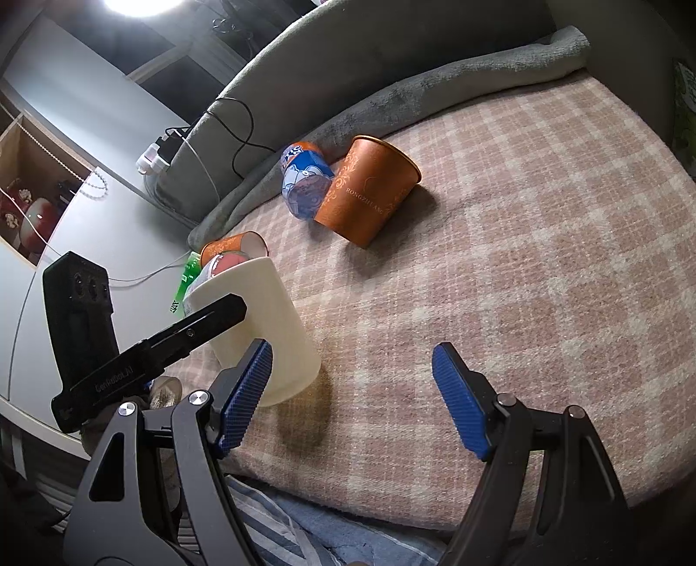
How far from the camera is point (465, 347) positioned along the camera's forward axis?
0.483 ft

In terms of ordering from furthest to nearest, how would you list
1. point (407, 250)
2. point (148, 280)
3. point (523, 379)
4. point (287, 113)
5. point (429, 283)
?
point (148, 280) > point (287, 113) > point (407, 250) > point (429, 283) > point (523, 379)

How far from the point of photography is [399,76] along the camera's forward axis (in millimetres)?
276

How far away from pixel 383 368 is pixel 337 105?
34.2 centimetres

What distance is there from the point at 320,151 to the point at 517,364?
0.35m

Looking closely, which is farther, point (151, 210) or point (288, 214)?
point (151, 210)

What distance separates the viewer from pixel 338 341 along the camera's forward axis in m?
0.21

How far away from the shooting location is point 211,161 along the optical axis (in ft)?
1.40

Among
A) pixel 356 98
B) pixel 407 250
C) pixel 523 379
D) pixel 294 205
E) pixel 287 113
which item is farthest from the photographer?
pixel 287 113

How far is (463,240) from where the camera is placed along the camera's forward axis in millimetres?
185

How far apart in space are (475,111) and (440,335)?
0.25 meters

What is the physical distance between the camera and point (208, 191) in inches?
19.70

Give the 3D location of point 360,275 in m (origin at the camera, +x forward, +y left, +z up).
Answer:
(0.233, -0.009, 0.000)

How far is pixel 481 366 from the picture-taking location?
0.444 feet

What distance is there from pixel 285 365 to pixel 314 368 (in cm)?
2.4

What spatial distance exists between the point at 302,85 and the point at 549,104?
31.2cm

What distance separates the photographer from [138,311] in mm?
471

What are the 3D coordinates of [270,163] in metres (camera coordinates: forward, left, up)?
(0.409, 0.133, 0.187)

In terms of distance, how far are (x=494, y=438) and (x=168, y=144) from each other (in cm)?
62.6

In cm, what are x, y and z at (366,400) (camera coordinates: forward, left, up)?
(17.0, -1.2, -8.6)

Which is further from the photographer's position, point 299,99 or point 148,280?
point 148,280

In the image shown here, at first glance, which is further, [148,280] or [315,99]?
[148,280]

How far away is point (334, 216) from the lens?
210mm
